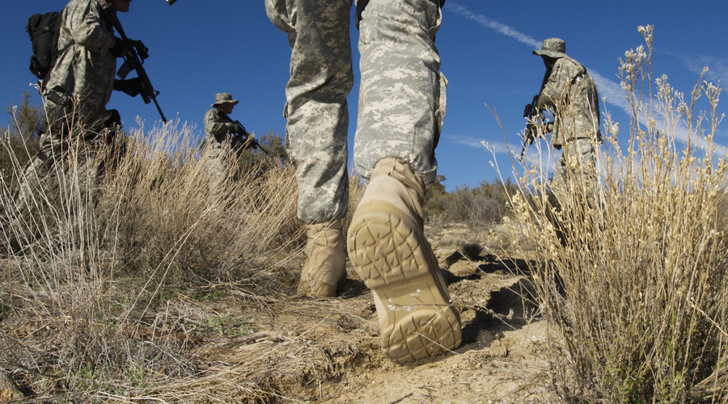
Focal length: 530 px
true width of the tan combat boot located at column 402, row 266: 0.13 m
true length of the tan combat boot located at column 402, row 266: 0.33 m
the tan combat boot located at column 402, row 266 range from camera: 0.85 m
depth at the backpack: 2.55 m
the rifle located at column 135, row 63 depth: 2.95 m
